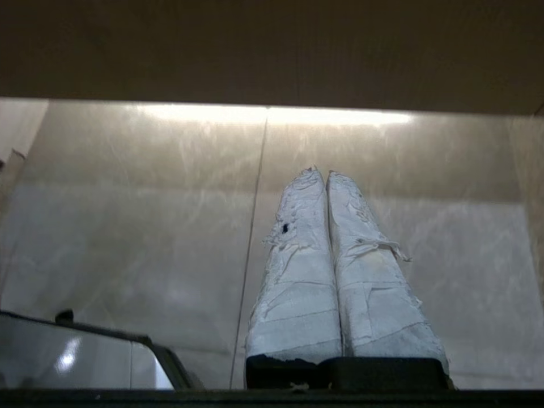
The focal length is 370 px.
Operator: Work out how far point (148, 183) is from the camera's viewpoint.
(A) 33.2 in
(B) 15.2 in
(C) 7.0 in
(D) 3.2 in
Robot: A
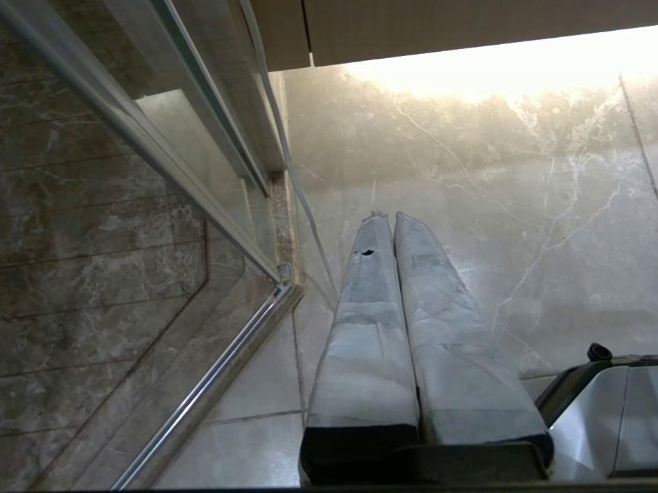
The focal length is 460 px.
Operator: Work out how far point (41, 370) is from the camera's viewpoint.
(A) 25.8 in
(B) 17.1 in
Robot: A
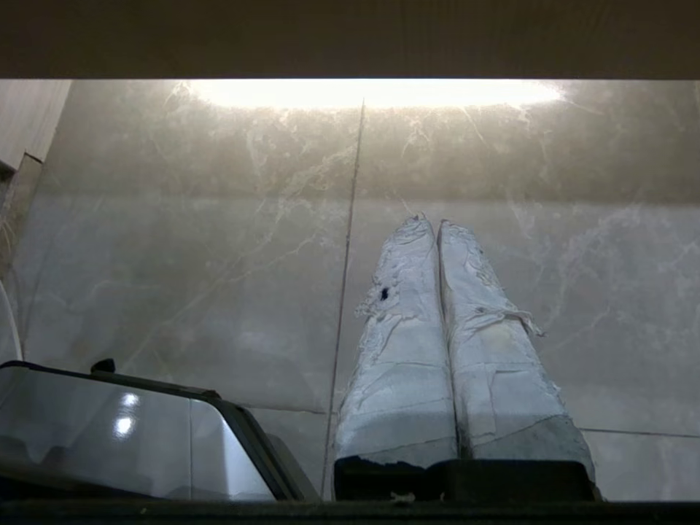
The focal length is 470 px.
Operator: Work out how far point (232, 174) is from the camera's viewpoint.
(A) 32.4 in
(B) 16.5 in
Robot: A
